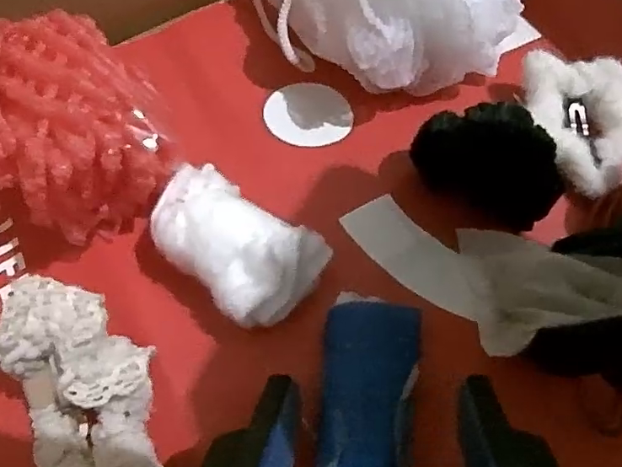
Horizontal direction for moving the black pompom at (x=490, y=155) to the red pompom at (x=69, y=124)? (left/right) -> left
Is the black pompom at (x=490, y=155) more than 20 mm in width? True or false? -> true
